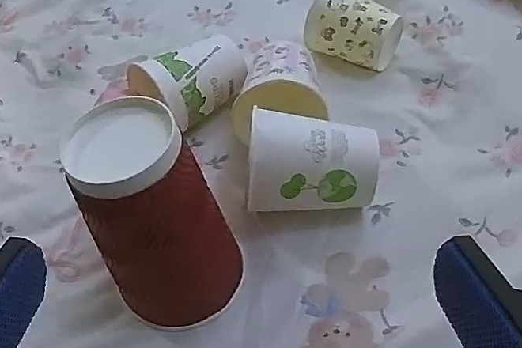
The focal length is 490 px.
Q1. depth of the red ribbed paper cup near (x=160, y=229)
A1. The estimated depth of the red ribbed paper cup near (x=160, y=229) from the camera is 8.9 inches.

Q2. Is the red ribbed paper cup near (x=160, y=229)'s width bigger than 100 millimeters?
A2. no

